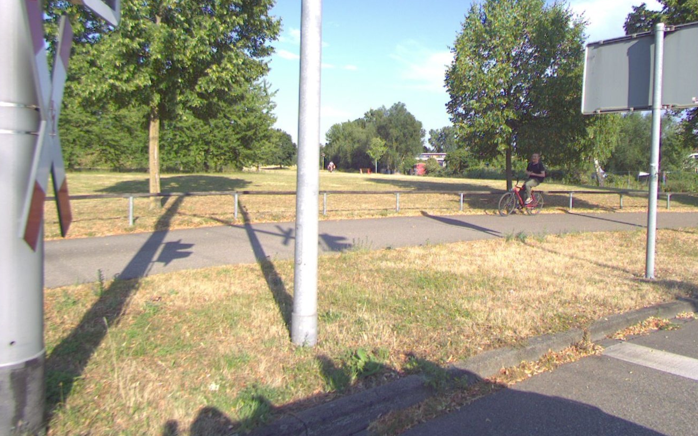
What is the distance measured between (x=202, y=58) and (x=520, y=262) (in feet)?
28.4

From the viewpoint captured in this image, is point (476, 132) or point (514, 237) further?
point (476, 132)

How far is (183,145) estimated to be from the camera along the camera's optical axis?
3783 cm

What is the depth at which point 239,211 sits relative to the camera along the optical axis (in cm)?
1394

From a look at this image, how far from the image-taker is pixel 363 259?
8.07m

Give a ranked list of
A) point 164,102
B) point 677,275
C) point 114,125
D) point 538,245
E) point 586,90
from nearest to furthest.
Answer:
1. point 677,275
2. point 586,90
3. point 538,245
4. point 164,102
5. point 114,125

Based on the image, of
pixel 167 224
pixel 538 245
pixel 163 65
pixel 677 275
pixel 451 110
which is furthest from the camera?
pixel 451 110

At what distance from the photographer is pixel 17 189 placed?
66.8ft

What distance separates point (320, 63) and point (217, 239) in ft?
21.0

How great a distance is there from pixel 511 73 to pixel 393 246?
10.1 meters

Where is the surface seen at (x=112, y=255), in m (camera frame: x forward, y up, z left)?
(8.43, -0.55, 3.70)

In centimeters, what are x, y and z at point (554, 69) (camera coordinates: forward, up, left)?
(1807, 499, -721)

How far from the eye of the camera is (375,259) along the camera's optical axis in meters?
8.08

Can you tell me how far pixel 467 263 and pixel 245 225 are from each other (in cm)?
574

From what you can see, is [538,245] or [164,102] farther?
[164,102]

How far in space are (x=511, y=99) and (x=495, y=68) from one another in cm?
336

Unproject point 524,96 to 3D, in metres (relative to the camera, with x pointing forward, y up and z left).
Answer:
(17.01, 3.85, -5.77)

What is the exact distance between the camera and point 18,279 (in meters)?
6.81

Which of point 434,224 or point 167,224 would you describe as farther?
point 434,224

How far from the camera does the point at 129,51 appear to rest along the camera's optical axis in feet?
40.0

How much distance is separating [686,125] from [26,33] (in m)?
25.5

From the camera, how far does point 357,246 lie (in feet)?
29.9

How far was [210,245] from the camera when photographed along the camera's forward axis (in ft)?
30.6
